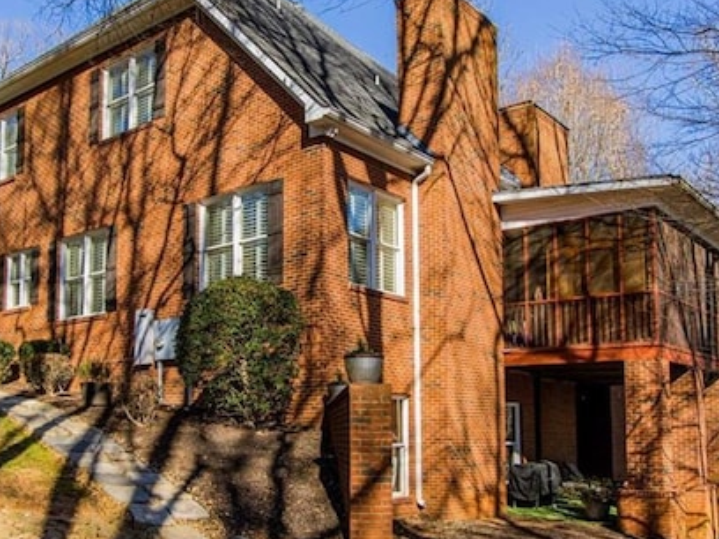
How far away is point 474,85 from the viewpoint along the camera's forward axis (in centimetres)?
1613

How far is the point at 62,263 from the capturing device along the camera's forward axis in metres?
17.4

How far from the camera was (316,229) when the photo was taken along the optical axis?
1307cm

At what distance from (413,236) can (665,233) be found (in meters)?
4.42

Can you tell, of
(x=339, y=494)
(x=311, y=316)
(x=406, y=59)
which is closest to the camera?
(x=339, y=494)

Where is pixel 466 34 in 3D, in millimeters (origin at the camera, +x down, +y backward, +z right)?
(-3912, -15938, 1768)

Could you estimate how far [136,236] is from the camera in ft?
51.8

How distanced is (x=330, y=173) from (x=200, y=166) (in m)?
2.66

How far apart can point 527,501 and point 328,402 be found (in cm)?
637

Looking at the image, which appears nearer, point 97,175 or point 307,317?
point 307,317

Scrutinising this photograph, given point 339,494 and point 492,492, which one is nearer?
point 339,494

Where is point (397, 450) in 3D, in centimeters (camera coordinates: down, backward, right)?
(252, -1362, 52)

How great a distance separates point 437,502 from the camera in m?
13.9

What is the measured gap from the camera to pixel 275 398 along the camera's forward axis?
12608 millimetres

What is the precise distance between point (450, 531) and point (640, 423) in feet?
12.9

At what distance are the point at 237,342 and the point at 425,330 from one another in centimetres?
324

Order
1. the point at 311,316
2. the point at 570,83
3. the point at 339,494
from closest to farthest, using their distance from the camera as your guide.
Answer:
the point at 339,494, the point at 311,316, the point at 570,83

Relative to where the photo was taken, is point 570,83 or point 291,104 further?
point 570,83

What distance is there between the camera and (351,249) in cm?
1375

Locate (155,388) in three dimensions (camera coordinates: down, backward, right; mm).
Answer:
(1639, -13143, -2805)

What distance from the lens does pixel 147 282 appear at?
50.5 feet

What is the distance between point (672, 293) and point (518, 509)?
4.41 m

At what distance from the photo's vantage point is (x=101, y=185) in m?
16.6
